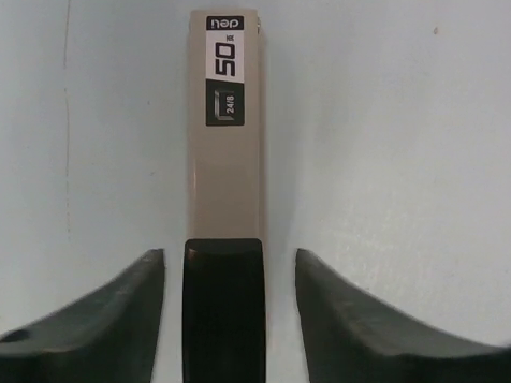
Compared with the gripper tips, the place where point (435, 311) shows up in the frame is lower.
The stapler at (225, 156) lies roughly 0.04m from the fingertips.
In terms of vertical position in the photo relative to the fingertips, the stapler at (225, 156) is further up.
